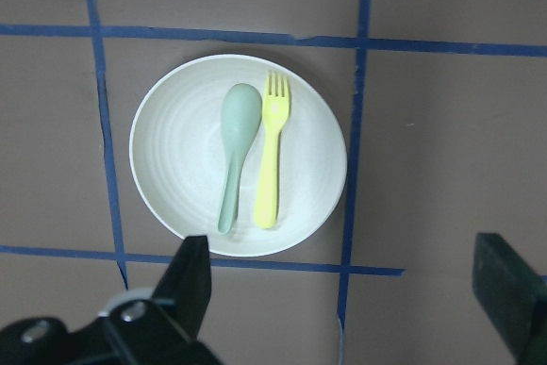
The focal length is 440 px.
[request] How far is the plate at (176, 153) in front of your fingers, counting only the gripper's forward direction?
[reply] 26.5 centimetres
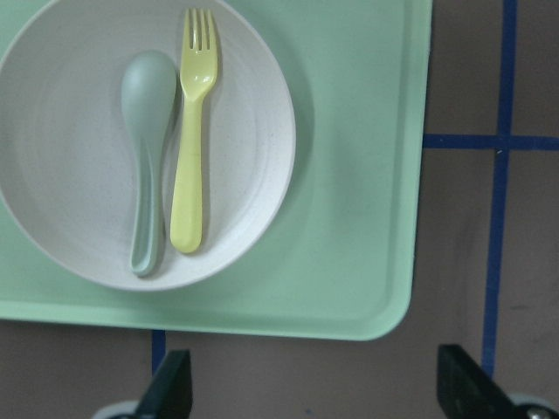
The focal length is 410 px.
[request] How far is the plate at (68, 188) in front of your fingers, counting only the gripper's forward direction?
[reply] 13.0 centimetres
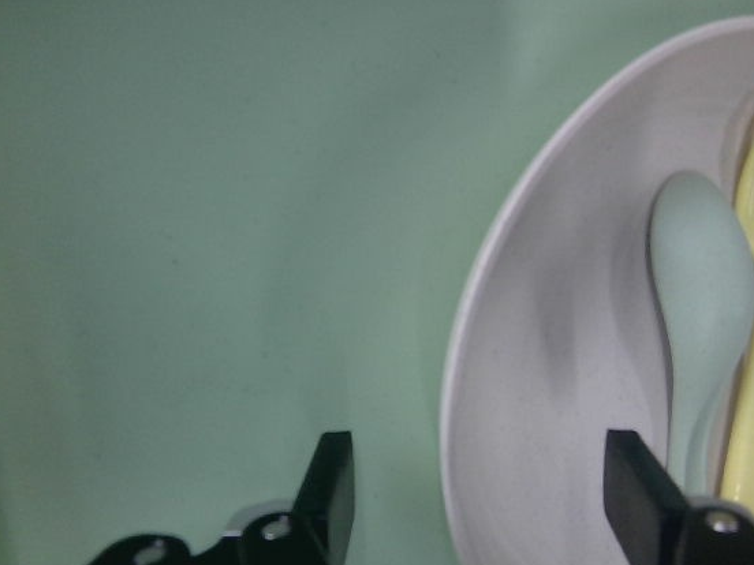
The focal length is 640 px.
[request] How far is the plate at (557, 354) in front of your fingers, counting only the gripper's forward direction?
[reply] 2.8 centimetres
